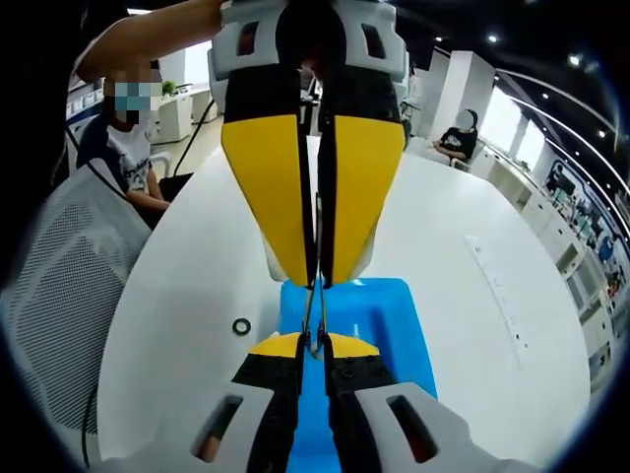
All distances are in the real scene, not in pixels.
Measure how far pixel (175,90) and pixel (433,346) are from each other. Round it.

442 cm.

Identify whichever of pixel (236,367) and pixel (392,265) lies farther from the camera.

Pixel (392,265).

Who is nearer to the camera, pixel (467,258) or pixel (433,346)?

Pixel (433,346).

